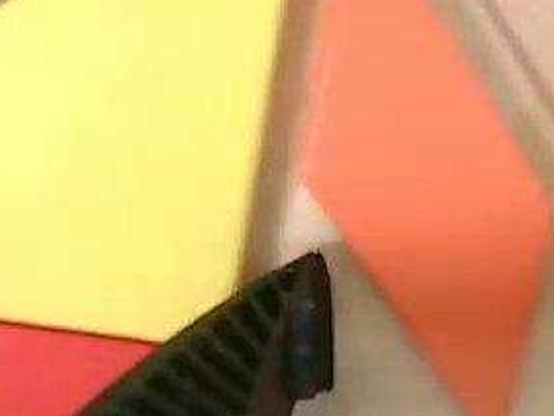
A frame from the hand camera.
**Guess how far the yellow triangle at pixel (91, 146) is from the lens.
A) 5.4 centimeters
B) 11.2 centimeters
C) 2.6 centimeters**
B

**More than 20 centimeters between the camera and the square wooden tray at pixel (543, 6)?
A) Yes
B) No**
B

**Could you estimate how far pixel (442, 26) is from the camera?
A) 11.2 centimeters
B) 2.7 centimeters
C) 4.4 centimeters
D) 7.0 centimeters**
A

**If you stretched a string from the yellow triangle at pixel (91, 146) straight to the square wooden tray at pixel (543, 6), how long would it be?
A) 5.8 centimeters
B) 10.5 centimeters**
A

